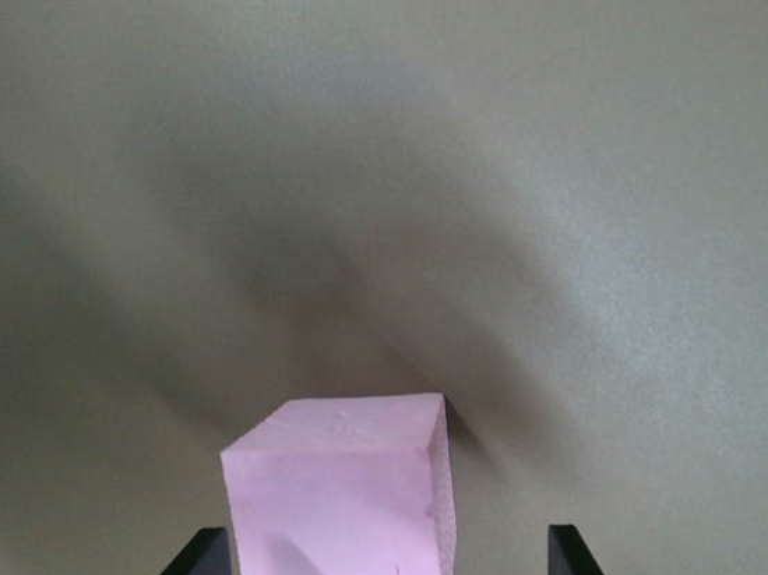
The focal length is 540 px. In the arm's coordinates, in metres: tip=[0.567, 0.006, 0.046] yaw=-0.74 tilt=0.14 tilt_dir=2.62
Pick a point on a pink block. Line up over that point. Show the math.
Pink block: pixel (341, 498)
Spot straight below the gripper: (390, 533)
Error right in the picture ≈ -0.014 m
Error up in the picture ≈ 0.013 m
Picture right, in the arm's axes = (cos(yaw), sin(yaw)) = (cos(-0.74), sin(-0.74)) = (0.738, -0.674)
Picture up, in the arm's axes = (-sin(yaw), cos(yaw)) = (0.674, 0.738)
Move = error right × picture right + error up × picture up = -0.014 × (0.738, -0.674) + 0.013 × (0.674, 0.738) = (-0.002, 0.019) m
Target = tip + move = (0.567, 0.006) + (-0.002, 0.019) = (0.565, 0.025) m
Length of the move = √((-0.002)² + 0.019²) = 0.019 m
Lined up already (within 0.02 m)? 0.019 < 0.02, so yes
